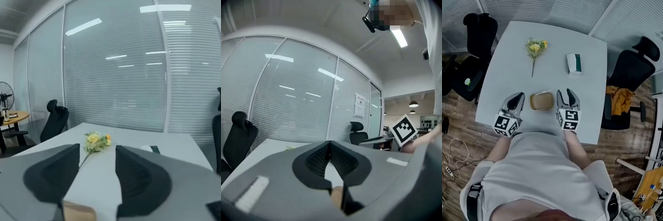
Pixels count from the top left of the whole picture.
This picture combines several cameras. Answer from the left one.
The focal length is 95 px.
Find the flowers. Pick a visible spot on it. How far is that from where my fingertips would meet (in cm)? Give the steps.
Where the fingertips would meet: pixel (93, 142), depth ≈ 10.7 cm
Flowers: pixel (96, 142), depth ≈ 51.8 cm
Ahead = object depth − fingertip depth = 51.8 − 10.7 = 41.1 cm
Right of the fingertips ≈ -0.8 cm
Down from the fingertips ≈ 20.0 cm
Distance = √(ahead² + right² + down²) = √(41.1² + (-0.8)² + 20.0²) = 45.7 cm
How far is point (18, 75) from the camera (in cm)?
186.2
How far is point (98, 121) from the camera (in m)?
0.953
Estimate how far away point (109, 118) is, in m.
0.893
